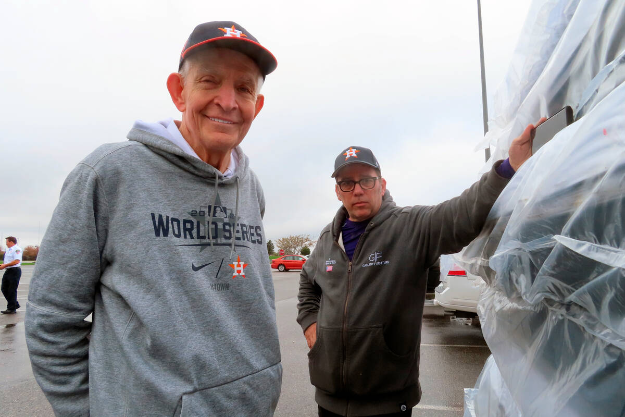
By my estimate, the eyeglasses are 168 cm from the camera.
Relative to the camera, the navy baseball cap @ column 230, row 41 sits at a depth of 107 cm.
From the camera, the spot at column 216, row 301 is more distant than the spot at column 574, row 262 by 30 cm.
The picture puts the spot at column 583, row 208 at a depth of 70 cm.
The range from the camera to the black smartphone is 89 cm.
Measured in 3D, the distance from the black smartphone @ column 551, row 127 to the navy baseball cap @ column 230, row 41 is 70 cm.
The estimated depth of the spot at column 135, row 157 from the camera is 102 cm.
